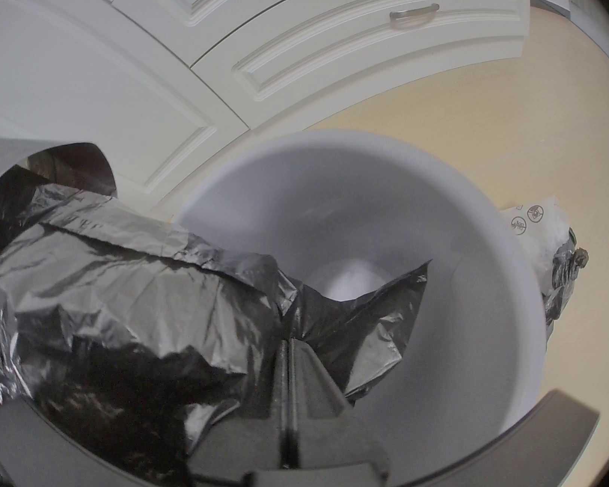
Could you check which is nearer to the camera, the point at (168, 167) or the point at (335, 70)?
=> The point at (335, 70)
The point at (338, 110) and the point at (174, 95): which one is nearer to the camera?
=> The point at (174, 95)
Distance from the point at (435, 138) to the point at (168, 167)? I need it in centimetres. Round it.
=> 59 cm
